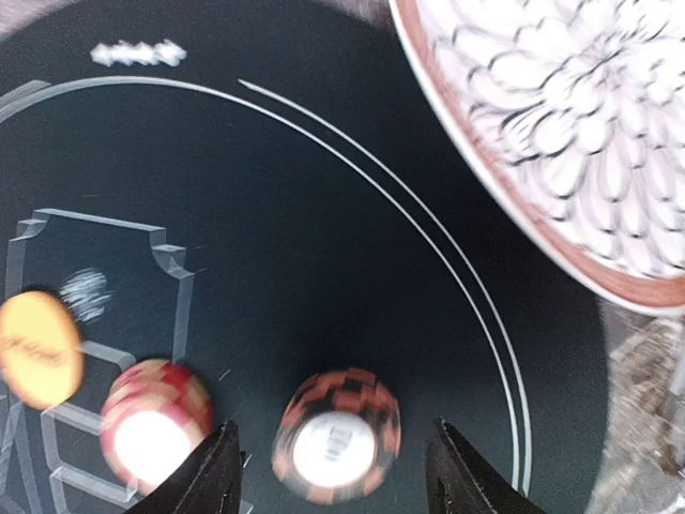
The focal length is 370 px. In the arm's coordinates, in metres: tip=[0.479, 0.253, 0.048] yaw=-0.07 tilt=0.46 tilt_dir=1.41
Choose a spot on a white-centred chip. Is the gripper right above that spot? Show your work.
White-centred chip: pixel (334, 452)
Going straight down, the gripper lands at: (332, 421)
Offset right in the picture ~ 0.000 m
Offset up in the picture ~ -0.012 m
Picture right, in the arm's axes = (cos(yaw), sin(yaw)) = (cos(-0.07), sin(-0.07)) = (0.998, -0.070)
Picture up, in the arm's axes = (-sin(yaw), cos(yaw)) = (0.070, 0.998)
Move = offset right * picture right + offset up * picture up = 0.000 * (0.998, -0.070) + (-0.012) * (0.070, 0.998) = (-0.001, -0.012) m
New position = tip + move = (0.479, 0.253) + (-0.001, -0.012) = (0.478, 0.241) m
Distance to move = sqrt((-0.001)**2 + (-0.012)**2) = 0.012 m
Lined up (within 0.02 m)? 0.012 < 0.02, so yes
